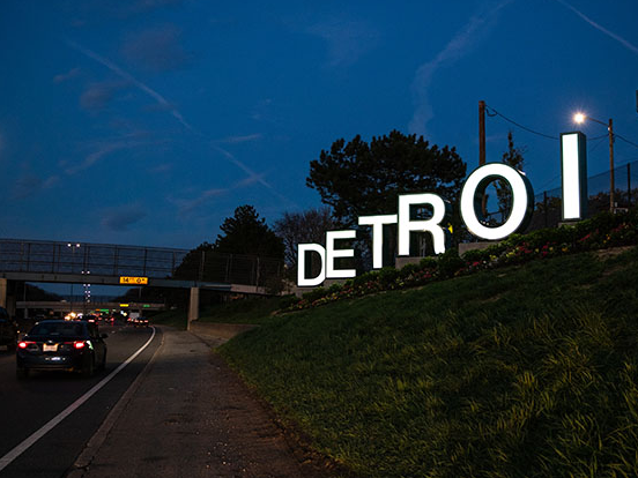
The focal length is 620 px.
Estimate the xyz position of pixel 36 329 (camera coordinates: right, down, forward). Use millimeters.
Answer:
(-7350, 2375, 16826)

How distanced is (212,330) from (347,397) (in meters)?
39.7

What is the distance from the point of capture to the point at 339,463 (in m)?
6.56

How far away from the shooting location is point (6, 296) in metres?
57.5

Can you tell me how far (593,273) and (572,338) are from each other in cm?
389

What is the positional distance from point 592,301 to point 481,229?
15.6m

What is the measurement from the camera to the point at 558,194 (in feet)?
89.2

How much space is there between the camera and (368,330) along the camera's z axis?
537 inches

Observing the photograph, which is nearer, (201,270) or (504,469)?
(504,469)

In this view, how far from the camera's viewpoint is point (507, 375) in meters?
6.87

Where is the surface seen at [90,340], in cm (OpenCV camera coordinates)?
(-608, 271, 1711)

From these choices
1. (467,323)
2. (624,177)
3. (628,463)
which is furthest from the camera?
(624,177)

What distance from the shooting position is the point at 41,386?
579 inches

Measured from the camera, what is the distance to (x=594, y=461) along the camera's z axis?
14.2 ft

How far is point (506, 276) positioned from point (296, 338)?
682cm

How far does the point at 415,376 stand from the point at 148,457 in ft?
11.5

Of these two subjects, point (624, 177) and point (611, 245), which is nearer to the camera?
point (611, 245)

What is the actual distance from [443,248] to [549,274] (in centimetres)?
1640

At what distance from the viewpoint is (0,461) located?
23.7ft

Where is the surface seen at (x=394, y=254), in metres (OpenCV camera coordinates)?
(5.44, 1.13, 44.29)

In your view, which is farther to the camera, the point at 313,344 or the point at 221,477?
the point at 313,344

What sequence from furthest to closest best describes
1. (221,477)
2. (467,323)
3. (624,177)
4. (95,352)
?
(624,177) → (95,352) → (467,323) → (221,477)

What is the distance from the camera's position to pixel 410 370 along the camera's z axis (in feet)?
28.7
